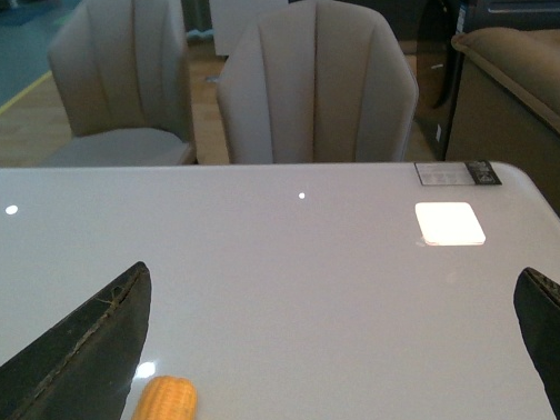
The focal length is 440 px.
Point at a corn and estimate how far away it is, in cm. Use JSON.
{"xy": [163, 416], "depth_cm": 37.7}
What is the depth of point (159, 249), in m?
0.659
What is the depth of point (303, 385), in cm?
45.6
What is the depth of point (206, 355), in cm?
48.4
